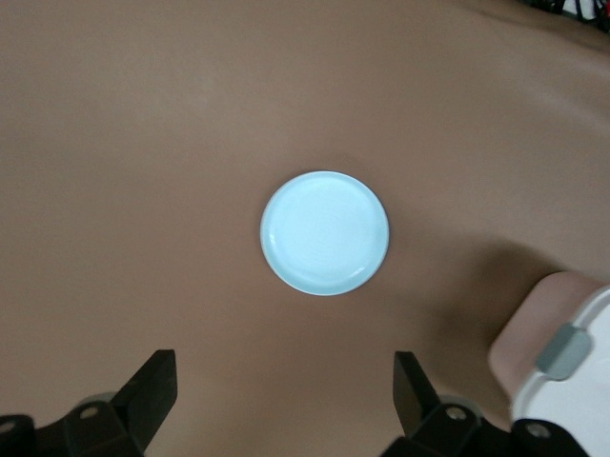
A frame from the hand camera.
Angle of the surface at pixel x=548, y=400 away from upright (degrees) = 89
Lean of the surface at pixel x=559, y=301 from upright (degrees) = 10
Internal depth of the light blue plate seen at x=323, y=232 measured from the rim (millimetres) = 11
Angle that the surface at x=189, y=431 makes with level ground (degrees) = 0
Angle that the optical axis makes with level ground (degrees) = 81
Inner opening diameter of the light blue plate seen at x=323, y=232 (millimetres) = 173
